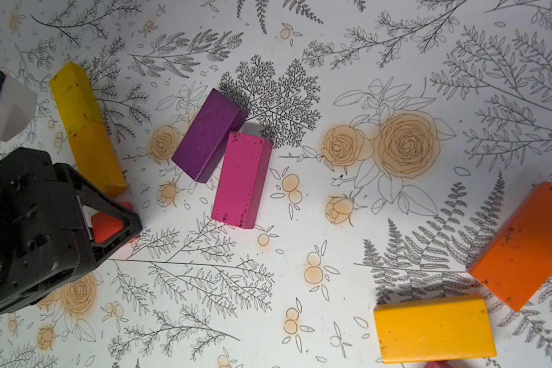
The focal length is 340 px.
Q: depth check: the orange block at pixel (x=549, y=225) vs the purple block at pixel (x=220, y=116), which is farther
A: The purple block
Q: How long do you think the yellow block at pixel (x=439, y=328) is?
A: 5.9 centimetres
Q: The purple block at pixel (x=220, y=116) length?
A: 5.8 centimetres
